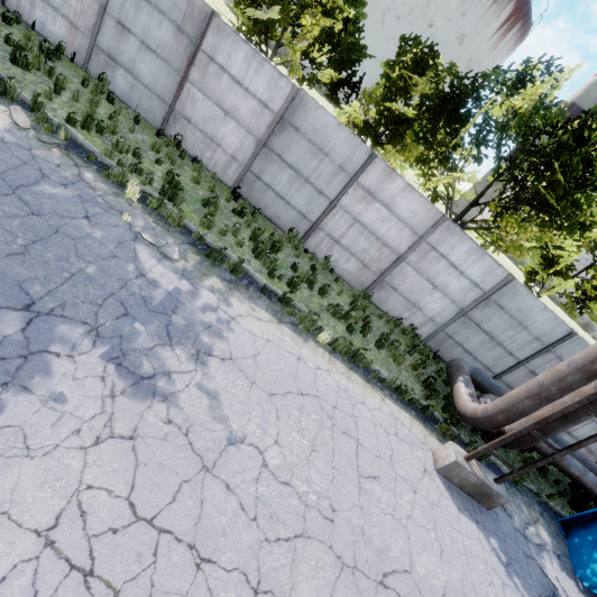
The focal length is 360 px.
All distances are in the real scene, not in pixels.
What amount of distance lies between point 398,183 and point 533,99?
550cm

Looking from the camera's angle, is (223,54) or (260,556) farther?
(223,54)

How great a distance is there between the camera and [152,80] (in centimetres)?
1093

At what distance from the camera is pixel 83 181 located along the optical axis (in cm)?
751

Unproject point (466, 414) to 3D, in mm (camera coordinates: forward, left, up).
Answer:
(9100, -4155, -2909)

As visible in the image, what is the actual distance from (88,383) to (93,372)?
196 mm

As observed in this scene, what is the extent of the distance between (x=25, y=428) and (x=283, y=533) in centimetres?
363

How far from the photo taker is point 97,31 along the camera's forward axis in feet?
34.6

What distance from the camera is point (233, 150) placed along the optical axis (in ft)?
37.4

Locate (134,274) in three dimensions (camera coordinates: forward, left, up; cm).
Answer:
(661, 310, 45)

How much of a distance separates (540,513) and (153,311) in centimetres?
1181

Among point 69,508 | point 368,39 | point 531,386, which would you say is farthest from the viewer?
point 368,39

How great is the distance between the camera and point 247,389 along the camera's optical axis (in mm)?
6466

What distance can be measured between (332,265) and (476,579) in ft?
29.5

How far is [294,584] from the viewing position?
15.3ft

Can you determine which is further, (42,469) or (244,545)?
(244,545)

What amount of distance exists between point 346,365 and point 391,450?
221 centimetres

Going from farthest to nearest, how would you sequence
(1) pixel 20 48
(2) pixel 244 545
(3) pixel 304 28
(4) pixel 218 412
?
(3) pixel 304 28
(1) pixel 20 48
(4) pixel 218 412
(2) pixel 244 545

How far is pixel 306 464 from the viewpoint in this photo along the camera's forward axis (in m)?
6.18

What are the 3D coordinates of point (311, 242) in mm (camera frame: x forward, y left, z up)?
(12440, -409, 1897)

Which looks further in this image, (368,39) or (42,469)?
(368,39)

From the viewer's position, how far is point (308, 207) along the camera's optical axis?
11893 millimetres

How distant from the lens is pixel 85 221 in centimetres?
674
